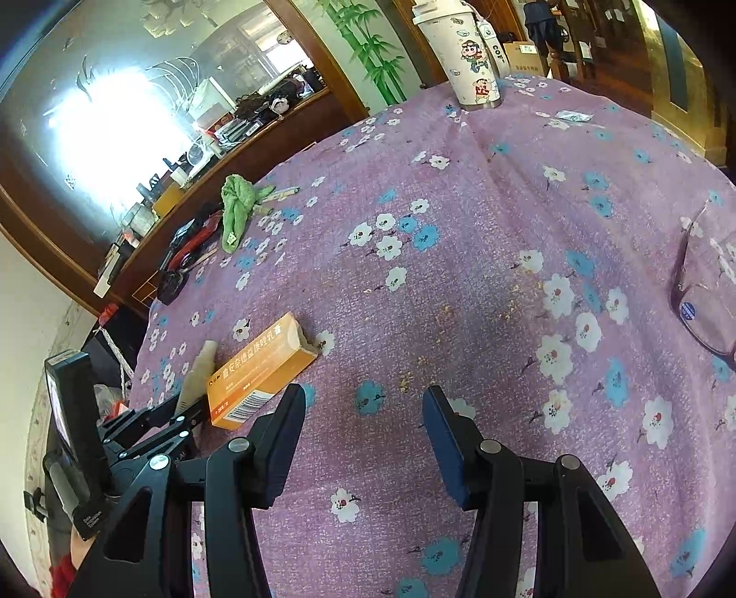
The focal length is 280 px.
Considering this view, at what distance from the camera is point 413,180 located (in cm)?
26.8

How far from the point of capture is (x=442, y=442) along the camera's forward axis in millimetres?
87

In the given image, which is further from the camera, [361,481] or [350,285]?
[350,285]

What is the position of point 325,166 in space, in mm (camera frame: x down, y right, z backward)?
(-243, -60, -405)

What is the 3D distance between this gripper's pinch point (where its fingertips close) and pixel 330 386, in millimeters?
63

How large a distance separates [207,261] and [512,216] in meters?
0.462

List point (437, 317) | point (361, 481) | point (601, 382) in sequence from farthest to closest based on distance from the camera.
point (437, 317)
point (361, 481)
point (601, 382)

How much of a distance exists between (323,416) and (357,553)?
93mm

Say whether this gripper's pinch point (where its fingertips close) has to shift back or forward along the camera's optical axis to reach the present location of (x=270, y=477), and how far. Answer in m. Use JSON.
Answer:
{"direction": "back", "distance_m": 0.062}

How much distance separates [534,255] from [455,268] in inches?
2.25

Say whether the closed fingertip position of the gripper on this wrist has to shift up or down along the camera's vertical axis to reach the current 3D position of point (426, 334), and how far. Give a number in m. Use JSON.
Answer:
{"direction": "up", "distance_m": 0.026}

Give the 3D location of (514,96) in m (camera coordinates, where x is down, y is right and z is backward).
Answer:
(-0.330, 0.225, -0.277)

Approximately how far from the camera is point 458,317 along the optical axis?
0.553 feet

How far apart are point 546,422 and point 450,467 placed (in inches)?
2.89

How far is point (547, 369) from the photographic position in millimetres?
124

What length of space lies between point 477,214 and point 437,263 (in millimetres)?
57

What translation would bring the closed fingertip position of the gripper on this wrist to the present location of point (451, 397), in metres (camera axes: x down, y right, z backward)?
(0.007, 0.047, -0.016)

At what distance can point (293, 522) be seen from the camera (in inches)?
5.60

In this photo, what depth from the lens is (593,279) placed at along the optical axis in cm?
12.8

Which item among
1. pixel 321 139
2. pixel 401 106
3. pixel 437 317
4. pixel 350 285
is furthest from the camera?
pixel 321 139

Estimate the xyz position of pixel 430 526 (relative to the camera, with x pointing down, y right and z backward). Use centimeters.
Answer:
(10.5, 3.4, -11.1)

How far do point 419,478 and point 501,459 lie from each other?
0.250 ft

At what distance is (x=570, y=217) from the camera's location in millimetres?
154

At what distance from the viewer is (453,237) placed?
204 mm

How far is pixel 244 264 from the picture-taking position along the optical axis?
0.347 meters

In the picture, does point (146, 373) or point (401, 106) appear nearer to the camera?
point (146, 373)
